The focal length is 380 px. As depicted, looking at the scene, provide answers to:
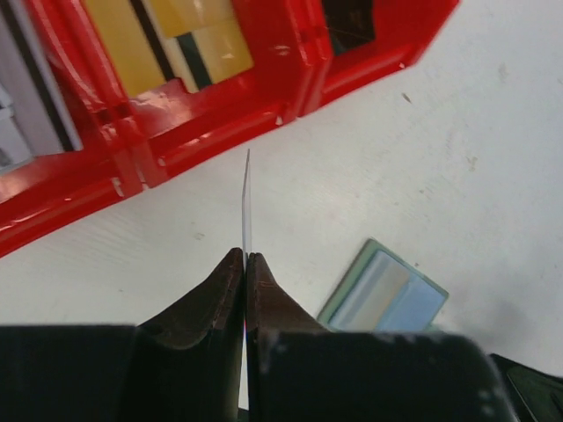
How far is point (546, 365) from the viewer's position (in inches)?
25.53

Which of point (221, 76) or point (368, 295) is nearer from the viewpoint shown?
point (221, 76)

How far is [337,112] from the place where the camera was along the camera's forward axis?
1.111 feet

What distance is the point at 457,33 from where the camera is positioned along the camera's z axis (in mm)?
374

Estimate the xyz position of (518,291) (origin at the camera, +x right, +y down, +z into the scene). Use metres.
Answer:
(0.333, 0.113, 0.549)

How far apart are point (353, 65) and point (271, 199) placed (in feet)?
0.409

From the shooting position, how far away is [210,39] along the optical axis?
263mm

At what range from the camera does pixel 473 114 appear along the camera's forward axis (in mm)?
414

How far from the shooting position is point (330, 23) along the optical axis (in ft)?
0.985

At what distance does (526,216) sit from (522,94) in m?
0.160

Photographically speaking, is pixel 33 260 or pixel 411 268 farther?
pixel 411 268

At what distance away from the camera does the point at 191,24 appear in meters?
0.253

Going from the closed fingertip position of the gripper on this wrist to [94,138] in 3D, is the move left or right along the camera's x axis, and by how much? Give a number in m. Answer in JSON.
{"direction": "left", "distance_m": 0.102}

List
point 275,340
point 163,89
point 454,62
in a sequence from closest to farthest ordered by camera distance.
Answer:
point 275,340, point 163,89, point 454,62

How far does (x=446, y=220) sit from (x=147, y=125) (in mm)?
340

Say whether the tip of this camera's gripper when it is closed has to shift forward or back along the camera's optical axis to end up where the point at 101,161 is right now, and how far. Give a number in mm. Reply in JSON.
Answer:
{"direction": "forward", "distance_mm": 93}

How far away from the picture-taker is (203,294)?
9.7 centimetres

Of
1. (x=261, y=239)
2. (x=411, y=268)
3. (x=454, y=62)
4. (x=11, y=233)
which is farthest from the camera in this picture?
(x=411, y=268)

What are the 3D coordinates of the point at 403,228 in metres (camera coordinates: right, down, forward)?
(0.130, 0.018, 0.414)

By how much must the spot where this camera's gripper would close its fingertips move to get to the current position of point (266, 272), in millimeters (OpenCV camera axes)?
(9, 0, -31)

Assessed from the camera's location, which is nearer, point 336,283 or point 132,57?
point 132,57

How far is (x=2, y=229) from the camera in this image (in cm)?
20.9

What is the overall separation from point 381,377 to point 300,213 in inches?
12.60

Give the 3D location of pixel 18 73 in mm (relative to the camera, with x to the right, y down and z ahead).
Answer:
(-150, -79, 209)

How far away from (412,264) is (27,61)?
1.301 feet

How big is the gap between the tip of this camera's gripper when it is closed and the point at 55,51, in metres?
0.132

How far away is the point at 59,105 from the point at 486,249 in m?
0.485
